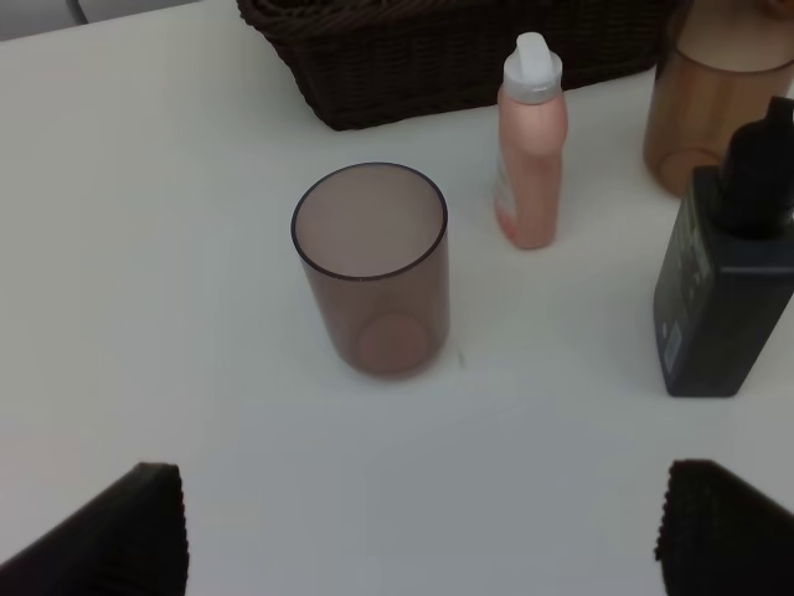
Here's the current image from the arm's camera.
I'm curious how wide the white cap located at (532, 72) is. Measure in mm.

It measures about 27 mm.

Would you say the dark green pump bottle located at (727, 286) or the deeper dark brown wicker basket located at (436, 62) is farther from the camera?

The deeper dark brown wicker basket is the farther one.

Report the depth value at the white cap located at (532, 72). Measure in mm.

Roughly 364 mm from the viewpoint.

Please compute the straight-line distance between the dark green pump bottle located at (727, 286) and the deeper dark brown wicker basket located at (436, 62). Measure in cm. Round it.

About 25 cm.

